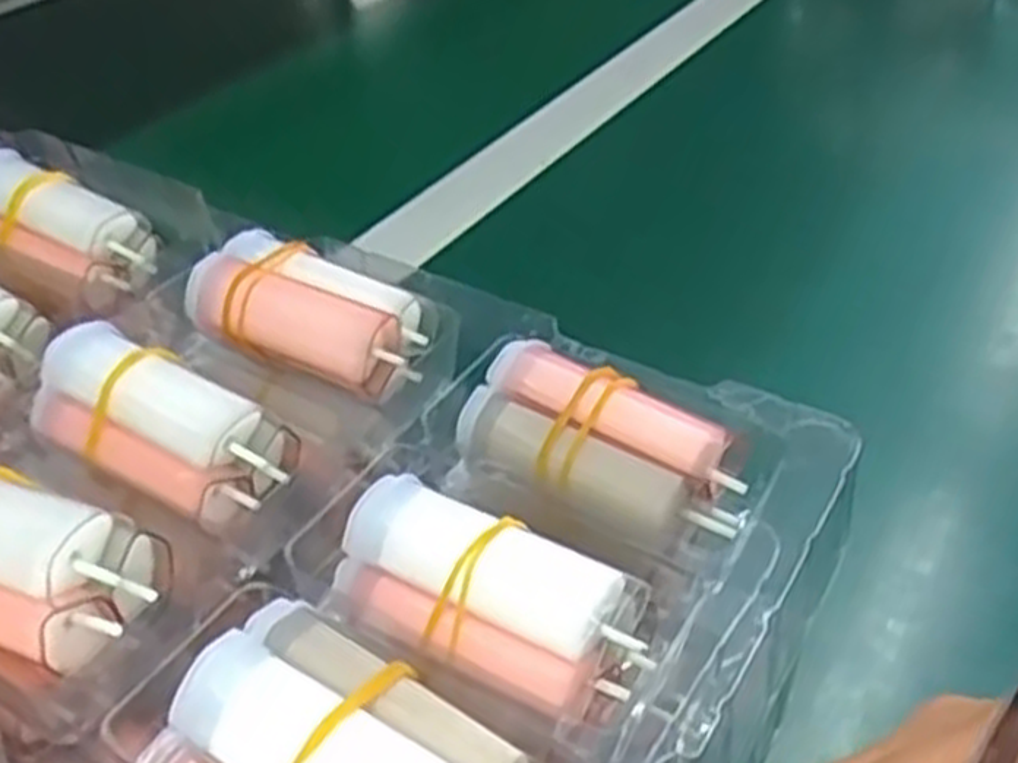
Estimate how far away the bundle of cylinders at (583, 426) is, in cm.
26.5
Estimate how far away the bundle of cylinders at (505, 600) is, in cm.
23.0
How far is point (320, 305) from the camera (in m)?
0.295
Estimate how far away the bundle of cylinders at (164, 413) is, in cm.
27.2
